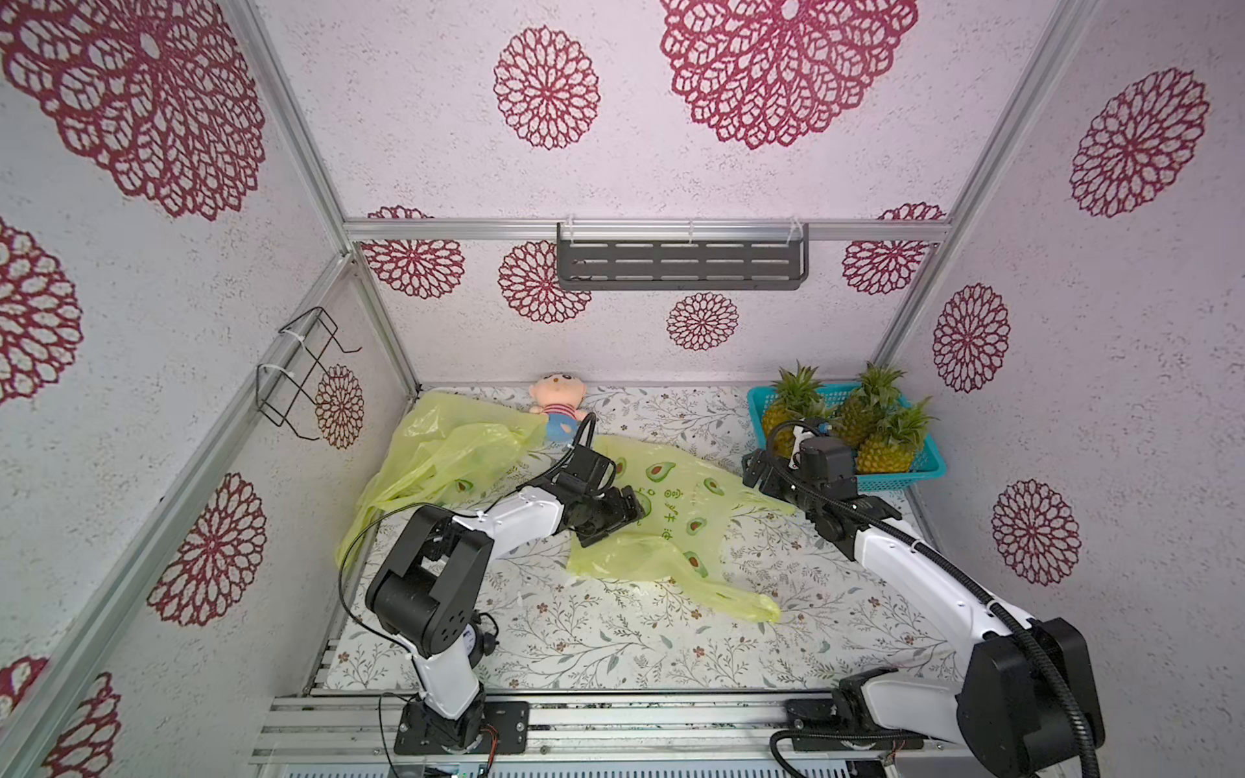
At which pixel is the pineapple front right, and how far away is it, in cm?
(892, 448), 95.2 cm
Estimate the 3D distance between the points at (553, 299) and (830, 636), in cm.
87.7
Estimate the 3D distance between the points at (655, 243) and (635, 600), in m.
0.69
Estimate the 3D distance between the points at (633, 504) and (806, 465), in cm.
30.8
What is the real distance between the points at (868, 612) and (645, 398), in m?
0.66
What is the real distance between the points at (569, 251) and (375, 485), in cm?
64.0
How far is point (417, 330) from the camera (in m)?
1.15
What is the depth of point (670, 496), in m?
0.95
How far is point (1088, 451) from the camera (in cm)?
70.3
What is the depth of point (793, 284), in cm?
96.0
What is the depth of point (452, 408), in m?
1.07
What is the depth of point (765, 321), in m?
1.15
